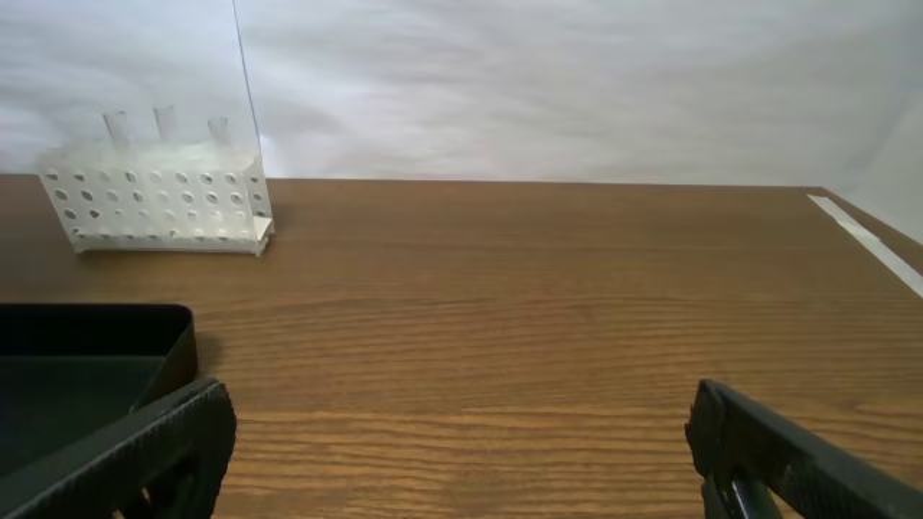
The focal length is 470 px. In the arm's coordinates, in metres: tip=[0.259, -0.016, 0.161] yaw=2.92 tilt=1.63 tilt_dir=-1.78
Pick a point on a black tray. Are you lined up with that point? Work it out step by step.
Black tray: pixel (94, 358)
Going straight down, the gripper lands: below the image
Error right in the image ≈ -0.264 m
Error up in the image ≈ 0.157 m
Image right, in the arm's axes = (cos(yaw), sin(yaw)) = (cos(2.92), sin(2.92)) = (-0.976, 0.220)
Image up, in the arm's axes = (-sin(yaw), cos(yaw)) = (-0.220, -0.976)
Move = error right × image right + error up × image up = -0.264 × (-0.976, 0.220) + 0.157 × (-0.220, -0.976) = (0.223, -0.211) m
Goal = tip + move = (0.259, -0.016) + (0.223, -0.211) = (0.482, -0.227) m
Length of the move = √(0.223² + (-0.211)²) = 0.307 m
Lined up (within 0.02 m)? 0.307 ≥ 0.02, so no
